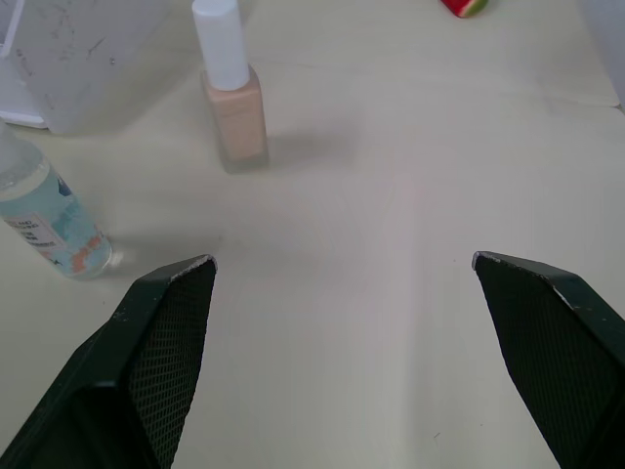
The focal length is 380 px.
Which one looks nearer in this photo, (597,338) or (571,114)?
(597,338)

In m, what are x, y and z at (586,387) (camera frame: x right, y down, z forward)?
(0.045, 0.026, 0.062)

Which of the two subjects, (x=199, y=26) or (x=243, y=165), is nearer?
(x=199, y=26)

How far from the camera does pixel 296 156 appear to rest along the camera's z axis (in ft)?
0.909

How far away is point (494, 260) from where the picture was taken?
93 millimetres

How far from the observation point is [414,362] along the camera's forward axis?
7.70 inches

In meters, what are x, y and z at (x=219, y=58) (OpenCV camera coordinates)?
(-0.050, -0.093, 0.209)

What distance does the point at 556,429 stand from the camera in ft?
0.229

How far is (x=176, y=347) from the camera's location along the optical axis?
7.3cm

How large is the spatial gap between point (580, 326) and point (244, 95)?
0.207 metres

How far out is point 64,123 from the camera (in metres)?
0.290

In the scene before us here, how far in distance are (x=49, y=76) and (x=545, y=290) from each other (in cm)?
32.2

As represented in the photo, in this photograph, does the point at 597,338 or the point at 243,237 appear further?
the point at 243,237

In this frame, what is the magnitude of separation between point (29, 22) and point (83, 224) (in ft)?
0.480

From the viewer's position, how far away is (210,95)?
225 mm

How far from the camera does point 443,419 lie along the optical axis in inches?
7.02

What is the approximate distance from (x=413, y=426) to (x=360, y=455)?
0.091 feet

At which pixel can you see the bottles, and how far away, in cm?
(235, 103), 22.9 cm
